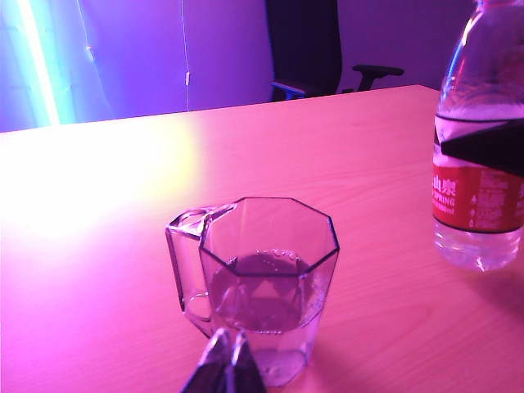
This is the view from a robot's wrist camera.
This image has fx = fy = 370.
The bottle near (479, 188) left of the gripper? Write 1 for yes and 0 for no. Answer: 0
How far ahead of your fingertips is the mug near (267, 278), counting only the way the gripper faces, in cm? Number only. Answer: 7.7
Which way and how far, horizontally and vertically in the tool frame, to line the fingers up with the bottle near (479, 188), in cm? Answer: 16.1 to the right, then 4.7 down
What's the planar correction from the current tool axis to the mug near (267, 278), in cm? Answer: 0.8 to the right, then 4.5 down
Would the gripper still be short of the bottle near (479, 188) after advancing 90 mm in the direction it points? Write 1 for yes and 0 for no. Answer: 1
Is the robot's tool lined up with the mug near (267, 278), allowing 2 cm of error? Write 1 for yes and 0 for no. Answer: 0
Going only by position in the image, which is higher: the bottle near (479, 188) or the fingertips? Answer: the bottle near (479, 188)
